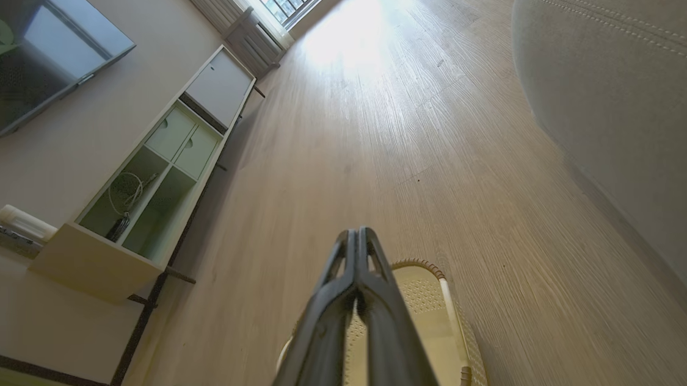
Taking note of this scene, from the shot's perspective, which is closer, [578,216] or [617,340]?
[617,340]

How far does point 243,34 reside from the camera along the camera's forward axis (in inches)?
128.01

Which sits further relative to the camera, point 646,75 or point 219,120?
point 219,120

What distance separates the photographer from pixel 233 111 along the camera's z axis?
84.42 inches

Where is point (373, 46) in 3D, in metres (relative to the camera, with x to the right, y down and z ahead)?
(0.168, -0.824, 1.664)

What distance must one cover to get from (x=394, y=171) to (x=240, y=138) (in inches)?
73.45

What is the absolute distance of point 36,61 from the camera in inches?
59.47

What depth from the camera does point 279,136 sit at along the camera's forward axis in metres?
1.790

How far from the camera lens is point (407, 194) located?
2.576 feet

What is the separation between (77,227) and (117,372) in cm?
67.4

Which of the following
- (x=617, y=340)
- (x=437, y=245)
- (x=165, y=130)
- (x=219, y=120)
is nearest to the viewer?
(x=617, y=340)

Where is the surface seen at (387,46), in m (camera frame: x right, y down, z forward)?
(0.226, -0.755, 1.522)

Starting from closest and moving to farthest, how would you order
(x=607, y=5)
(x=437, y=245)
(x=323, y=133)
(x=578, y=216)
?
(x=607, y=5) < (x=578, y=216) < (x=437, y=245) < (x=323, y=133)

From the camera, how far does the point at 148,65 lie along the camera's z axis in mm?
2236

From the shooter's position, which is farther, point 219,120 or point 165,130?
point 219,120

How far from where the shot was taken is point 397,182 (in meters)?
0.840

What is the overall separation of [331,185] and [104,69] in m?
1.864

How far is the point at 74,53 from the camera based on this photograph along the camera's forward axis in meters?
1.699

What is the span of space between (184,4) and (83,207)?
2837 millimetres

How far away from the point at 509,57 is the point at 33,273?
1.877 meters

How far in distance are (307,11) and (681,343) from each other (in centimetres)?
389.5

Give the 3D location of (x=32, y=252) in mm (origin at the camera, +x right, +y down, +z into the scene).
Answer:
(-1228, 234, 1188)

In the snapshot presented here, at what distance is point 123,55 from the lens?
2.014 meters
